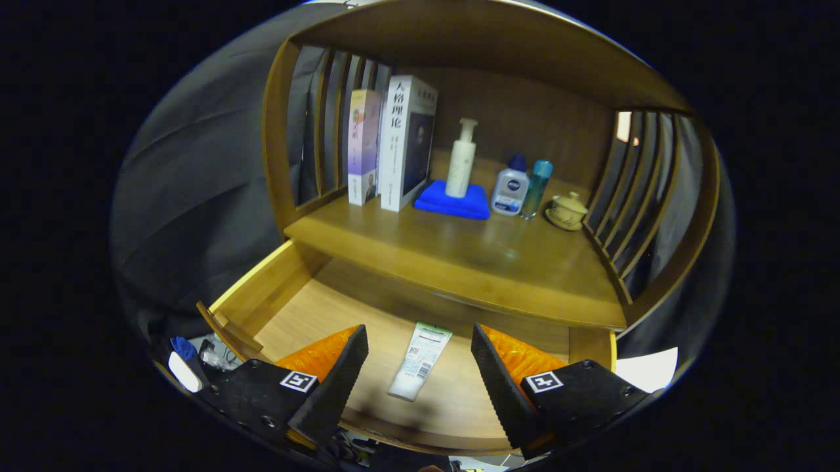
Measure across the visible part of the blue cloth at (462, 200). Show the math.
Physical span ≈ 12.2 cm
Opposite edges: (420, 195), (487, 203)
Span in pixels = √((487 − 420)² + (203 − 195)²) = 67 px
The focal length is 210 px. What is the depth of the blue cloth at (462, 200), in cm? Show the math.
Depth = focal length × physical span ÷ span in pixels = 210 × 12.2 ÷ 67 = 38.2 cm
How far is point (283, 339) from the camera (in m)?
0.23
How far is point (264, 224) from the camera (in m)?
0.67
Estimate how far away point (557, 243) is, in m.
0.33
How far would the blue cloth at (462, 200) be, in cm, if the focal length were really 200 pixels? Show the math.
Depth = focal length × physical span ÷ span in pixels = 200 × 12.2 ÷ 67 = 36.4 cm
